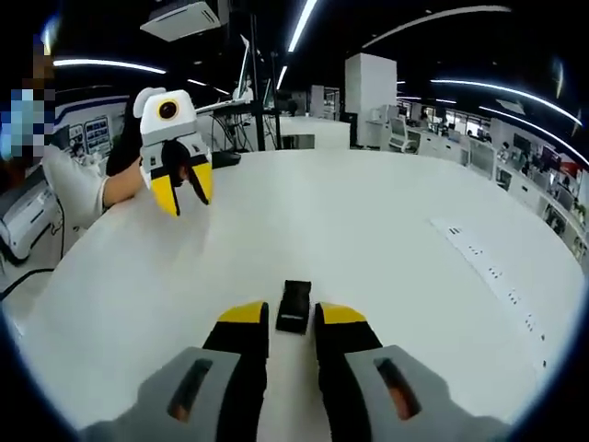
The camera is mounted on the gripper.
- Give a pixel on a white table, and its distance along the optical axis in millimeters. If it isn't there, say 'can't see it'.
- (433, 304), 116 millimetres
